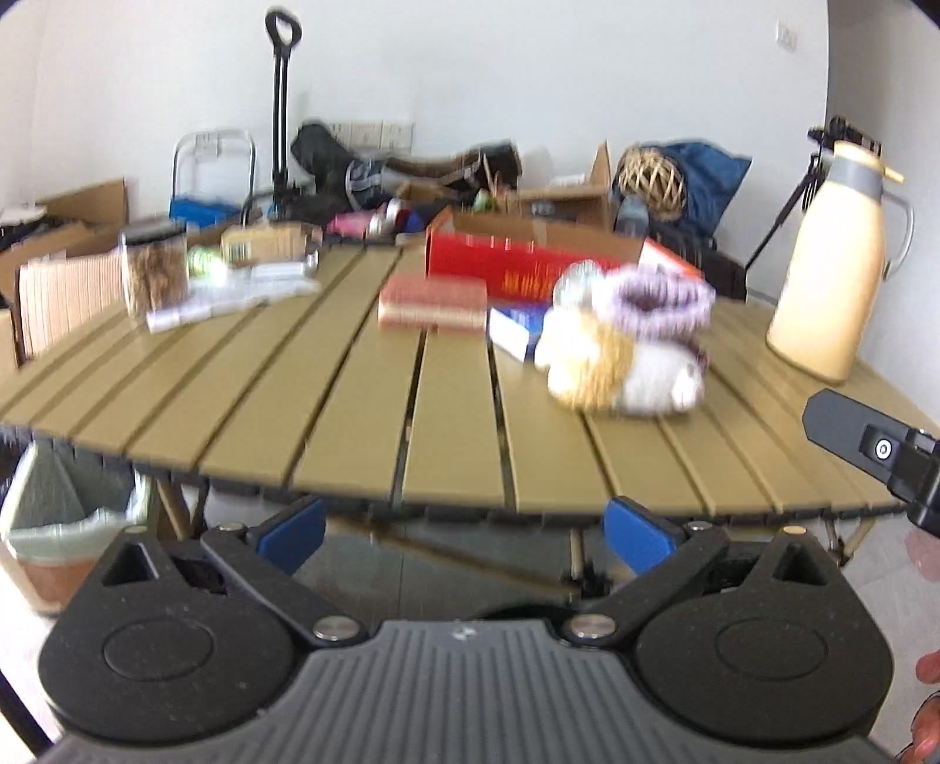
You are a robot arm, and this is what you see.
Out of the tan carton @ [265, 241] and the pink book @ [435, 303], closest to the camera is the pink book.
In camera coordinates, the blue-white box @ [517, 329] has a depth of 14.4 inches.
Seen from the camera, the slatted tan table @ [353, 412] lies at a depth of 11.2 inches.
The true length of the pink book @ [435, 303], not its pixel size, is 3.9 inches.
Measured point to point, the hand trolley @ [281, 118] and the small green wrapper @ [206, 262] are 22.6 inches apart.
